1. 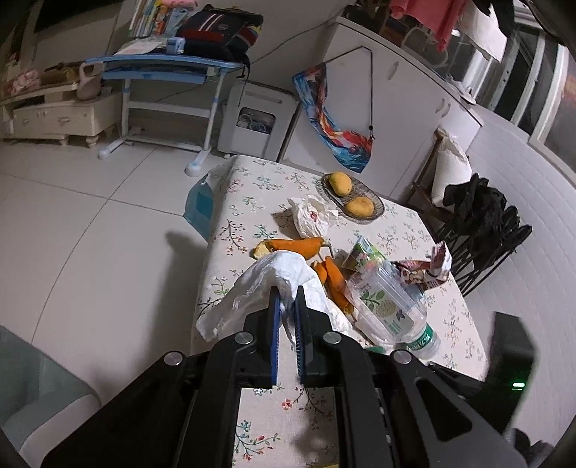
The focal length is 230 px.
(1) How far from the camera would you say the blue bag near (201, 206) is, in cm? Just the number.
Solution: 55
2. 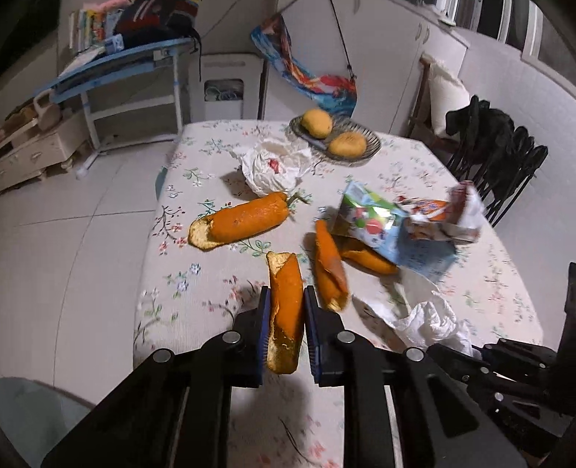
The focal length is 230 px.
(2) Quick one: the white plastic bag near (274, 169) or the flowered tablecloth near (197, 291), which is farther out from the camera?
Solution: white plastic bag
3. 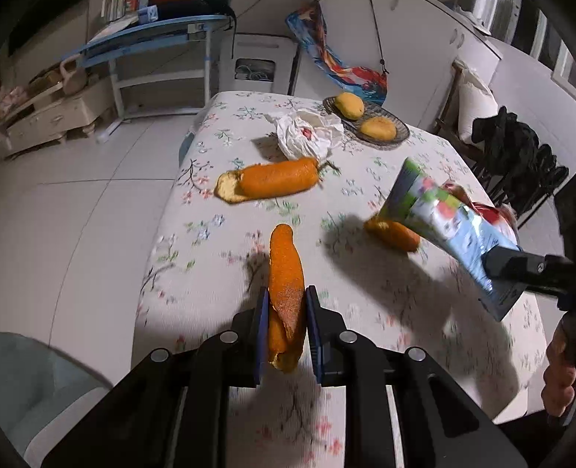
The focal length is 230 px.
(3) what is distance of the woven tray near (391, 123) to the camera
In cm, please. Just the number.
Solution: 29
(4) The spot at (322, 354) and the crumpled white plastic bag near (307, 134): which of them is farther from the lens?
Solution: crumpled white plastic bag near (307, 134)
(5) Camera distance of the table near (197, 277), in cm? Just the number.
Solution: 14
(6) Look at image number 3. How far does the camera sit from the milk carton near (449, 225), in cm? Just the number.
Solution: 10
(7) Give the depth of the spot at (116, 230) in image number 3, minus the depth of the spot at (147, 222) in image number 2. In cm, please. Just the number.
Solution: -11
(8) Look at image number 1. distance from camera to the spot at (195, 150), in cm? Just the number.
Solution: 121
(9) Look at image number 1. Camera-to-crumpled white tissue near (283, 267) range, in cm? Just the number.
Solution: 12
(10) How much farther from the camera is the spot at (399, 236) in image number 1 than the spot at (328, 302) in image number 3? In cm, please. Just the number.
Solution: 30
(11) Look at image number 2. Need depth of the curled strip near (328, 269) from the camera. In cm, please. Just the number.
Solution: 17
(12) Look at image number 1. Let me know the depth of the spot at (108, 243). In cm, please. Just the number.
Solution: 63
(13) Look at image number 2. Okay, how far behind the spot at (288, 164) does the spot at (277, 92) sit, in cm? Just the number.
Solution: 74
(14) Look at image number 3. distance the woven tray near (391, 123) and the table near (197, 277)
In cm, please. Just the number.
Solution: 33
